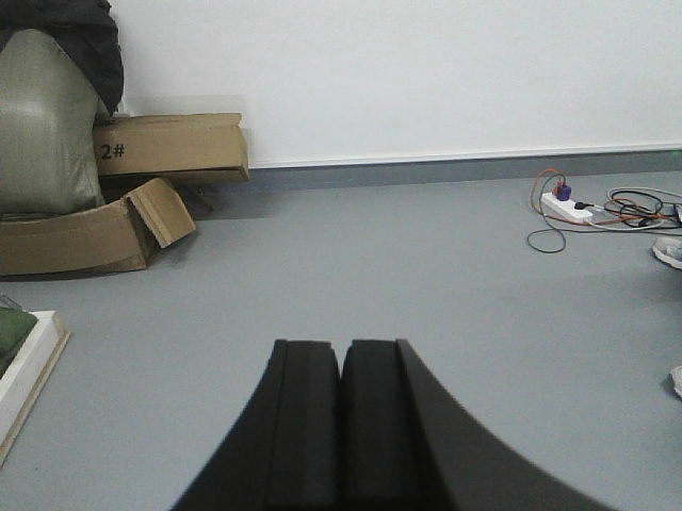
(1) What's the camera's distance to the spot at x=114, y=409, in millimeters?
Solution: 1270
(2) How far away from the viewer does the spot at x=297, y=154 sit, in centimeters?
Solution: 219.9
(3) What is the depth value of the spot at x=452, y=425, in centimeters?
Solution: 9.1
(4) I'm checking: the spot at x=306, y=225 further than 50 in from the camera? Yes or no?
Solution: yes
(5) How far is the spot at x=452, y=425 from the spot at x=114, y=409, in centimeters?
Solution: 135.8
